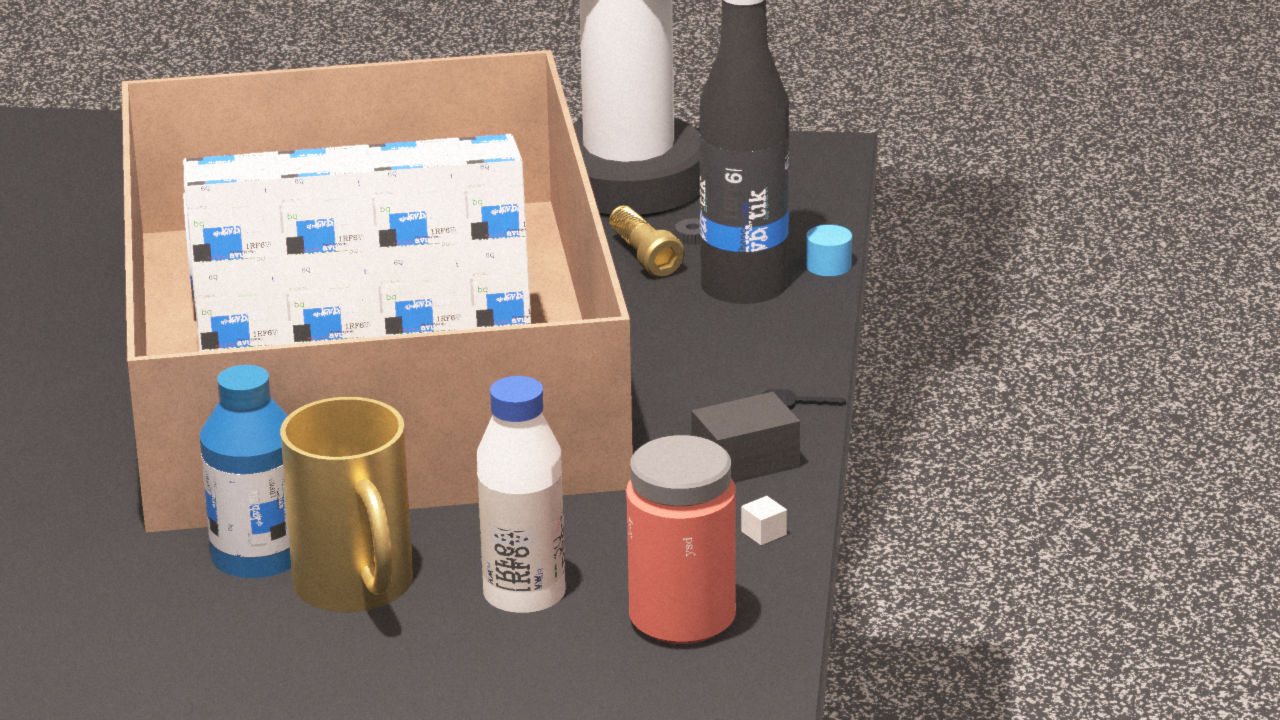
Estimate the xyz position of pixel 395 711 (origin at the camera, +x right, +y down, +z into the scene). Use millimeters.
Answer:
(-137, 197, 1882)

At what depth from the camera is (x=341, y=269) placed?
213.8 cm

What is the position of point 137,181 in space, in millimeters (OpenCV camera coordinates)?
(-353, -125, 2361)

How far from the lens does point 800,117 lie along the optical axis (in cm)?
416.5

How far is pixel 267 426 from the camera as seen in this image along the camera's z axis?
1.967 m

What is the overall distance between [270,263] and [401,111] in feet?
0.905

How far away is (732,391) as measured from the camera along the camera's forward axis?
7.177 ft

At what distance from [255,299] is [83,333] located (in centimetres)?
18.8

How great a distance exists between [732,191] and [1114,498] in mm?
1227

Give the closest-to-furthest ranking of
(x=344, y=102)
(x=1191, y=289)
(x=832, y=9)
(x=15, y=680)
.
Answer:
(x=15, y=680)
(x=344, y=102)
(x=1191, y=289)
(x=832, y=9)

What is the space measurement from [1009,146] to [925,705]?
3.866 feet

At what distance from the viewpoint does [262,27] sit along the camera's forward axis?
4.433 metres

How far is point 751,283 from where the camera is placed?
228.4cm

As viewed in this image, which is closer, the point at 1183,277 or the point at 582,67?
the point at 582,67

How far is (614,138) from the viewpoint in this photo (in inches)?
94.48

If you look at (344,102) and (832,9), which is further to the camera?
(832,9)

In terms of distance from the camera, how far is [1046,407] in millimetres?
3538
